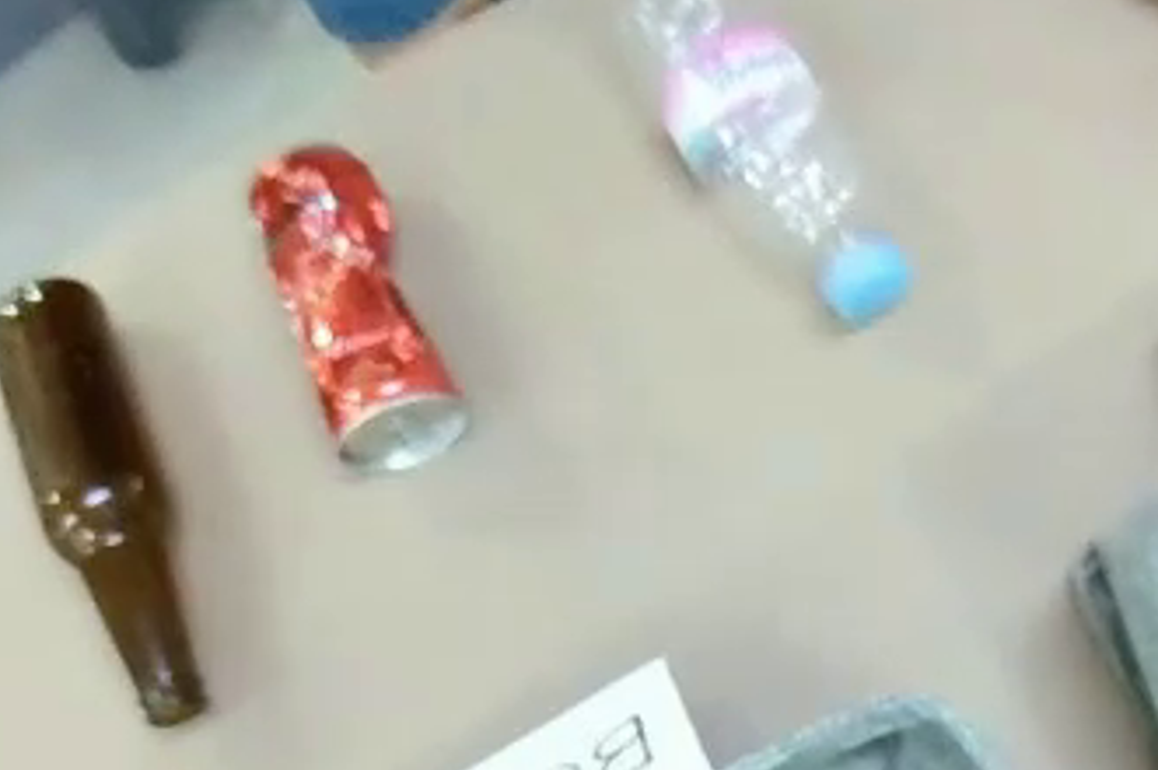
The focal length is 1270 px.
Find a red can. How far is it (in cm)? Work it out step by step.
Pixel: (397, 414)
Opposite edges: (296, 153), (415, 463)
Size in pixels = √((415 − 296)² + (463 − 153)²) = 332 px
Physical size ≈ 13.6 cm
Distance from the camera = focal length × physical size / size in pixels = 1270 × 13.6 / 332 = 52.0 cm
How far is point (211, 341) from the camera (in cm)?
53.8
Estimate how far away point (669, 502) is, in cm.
47.4
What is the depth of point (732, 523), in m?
0.466
